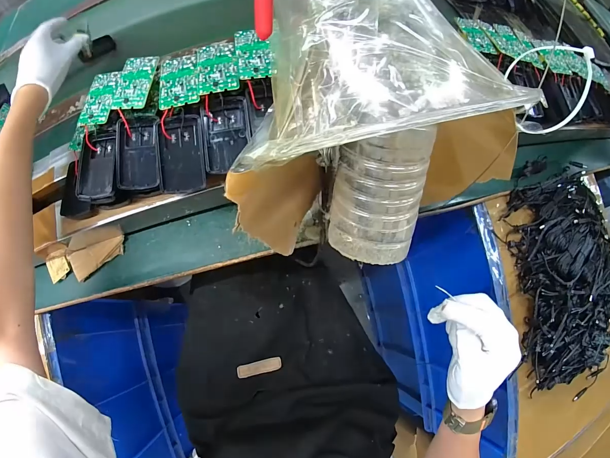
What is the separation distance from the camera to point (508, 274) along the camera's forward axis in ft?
1.227

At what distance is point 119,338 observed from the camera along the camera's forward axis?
1.777ft

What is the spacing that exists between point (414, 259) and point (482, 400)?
44.4cm

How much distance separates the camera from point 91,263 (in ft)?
1.035

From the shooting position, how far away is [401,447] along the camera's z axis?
29.84 inches

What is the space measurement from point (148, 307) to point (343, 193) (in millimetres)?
700

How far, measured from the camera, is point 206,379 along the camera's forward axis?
380 millimetres

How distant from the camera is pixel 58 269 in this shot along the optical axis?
0.310m

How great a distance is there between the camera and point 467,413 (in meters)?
0.261

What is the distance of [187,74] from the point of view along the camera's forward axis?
247mm

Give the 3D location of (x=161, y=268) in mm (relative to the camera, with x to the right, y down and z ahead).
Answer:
(-164, 44, 329)

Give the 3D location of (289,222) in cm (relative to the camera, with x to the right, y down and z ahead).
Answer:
(-1.6, -0.7, 31.9)

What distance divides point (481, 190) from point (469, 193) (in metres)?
0.024

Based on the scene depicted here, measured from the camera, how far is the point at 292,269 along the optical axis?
0.516 meters

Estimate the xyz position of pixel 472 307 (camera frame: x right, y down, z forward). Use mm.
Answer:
(146, 64, 234)
